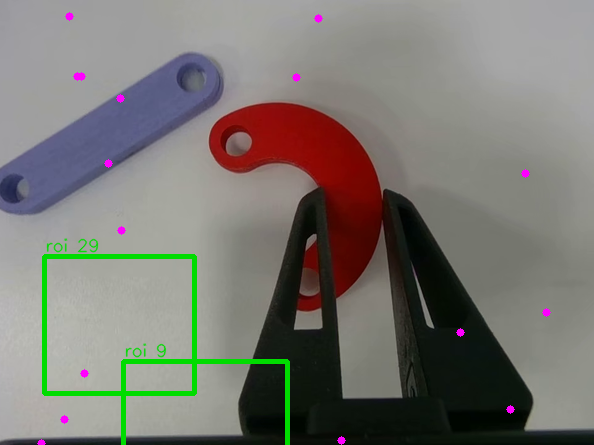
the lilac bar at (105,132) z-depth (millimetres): 143
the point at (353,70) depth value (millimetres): 144
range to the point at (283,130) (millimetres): 126
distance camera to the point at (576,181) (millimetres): 133
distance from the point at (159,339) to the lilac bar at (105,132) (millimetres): 75
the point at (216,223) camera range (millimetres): 145
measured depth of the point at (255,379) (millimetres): 71
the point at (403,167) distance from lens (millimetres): 140
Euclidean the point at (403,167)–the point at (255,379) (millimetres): 95
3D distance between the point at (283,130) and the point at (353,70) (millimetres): 41
